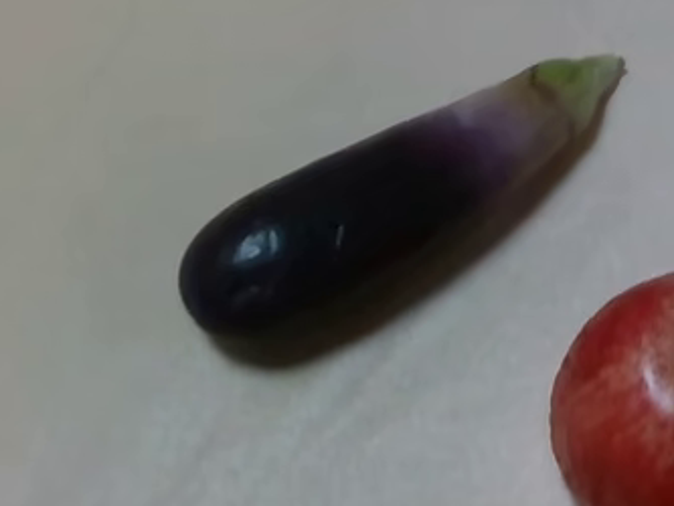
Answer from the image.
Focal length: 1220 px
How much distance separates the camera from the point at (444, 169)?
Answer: 363 mm
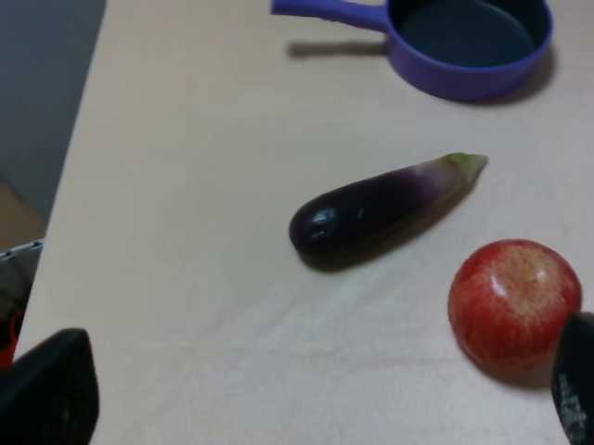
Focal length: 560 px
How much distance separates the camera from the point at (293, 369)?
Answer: 381 mm
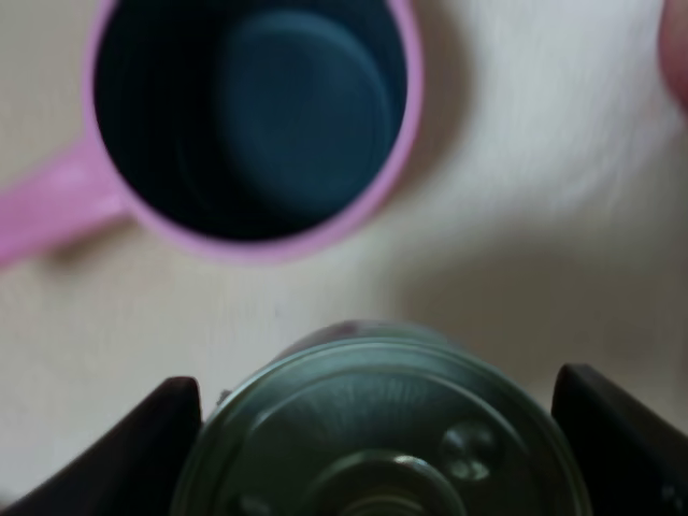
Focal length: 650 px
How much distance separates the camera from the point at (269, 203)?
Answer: 222 mm
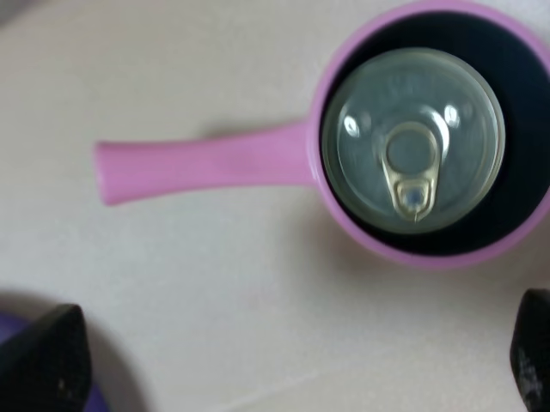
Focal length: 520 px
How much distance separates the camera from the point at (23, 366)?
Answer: 91 mm
